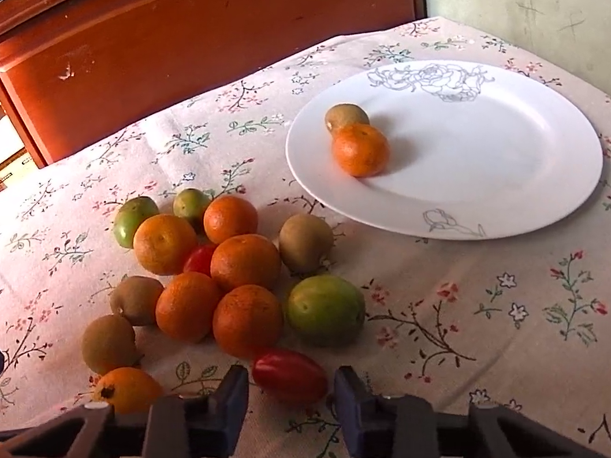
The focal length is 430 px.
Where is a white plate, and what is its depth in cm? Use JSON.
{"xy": [492, 156], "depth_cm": 23.4}
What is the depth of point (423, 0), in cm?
40.3
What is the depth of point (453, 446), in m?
0.086
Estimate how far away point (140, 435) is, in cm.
8.5
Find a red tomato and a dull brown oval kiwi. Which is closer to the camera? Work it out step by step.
Red tomato: at (287, 375), depth ≈ 15.9 cm
Dull brown oval kiwi: at (108, 344), depth ≈ 18.1 cm
Comparison: 15.9 < 18.1
Closer: red tomato
